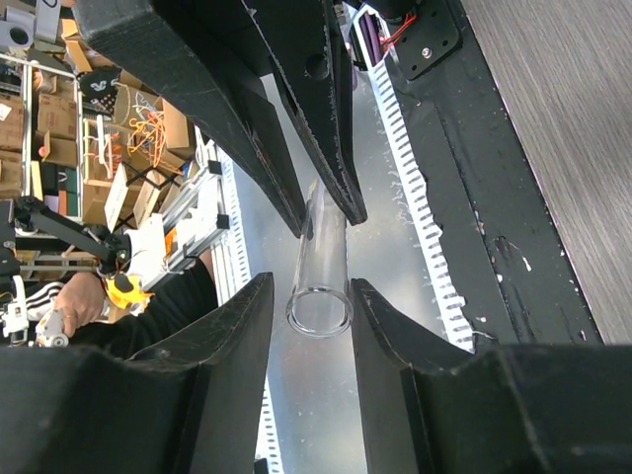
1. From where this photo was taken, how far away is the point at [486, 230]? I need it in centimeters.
Close to 36.7 cm.
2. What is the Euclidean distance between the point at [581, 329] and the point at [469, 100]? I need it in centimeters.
Somewhere around 23.3 cm.
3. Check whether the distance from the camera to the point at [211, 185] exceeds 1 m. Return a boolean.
False
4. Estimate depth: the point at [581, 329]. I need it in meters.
Roughly 0.307 m.
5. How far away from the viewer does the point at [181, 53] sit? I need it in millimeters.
It's 106 mm away.
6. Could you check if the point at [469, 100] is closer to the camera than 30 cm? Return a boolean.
False
